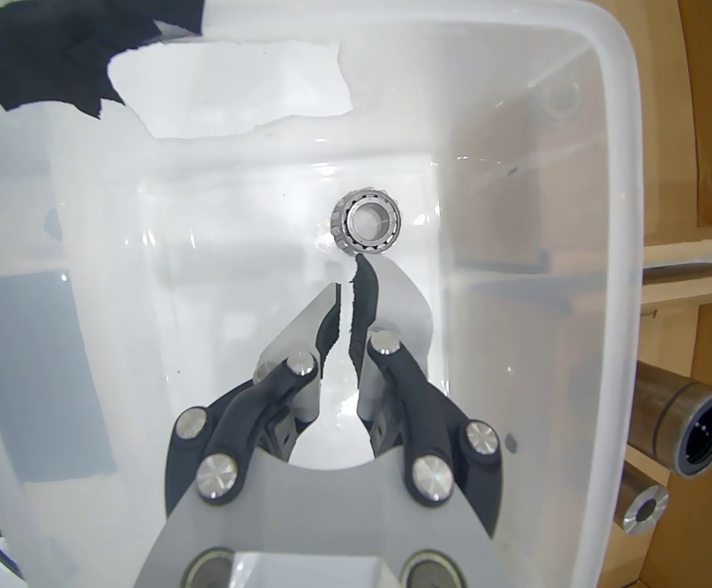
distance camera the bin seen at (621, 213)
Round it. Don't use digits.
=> three inches
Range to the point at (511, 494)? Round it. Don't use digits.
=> six inches
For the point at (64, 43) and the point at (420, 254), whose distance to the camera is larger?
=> the point at (420, 254)
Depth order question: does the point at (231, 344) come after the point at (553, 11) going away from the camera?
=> yes
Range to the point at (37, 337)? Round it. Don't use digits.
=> six inches
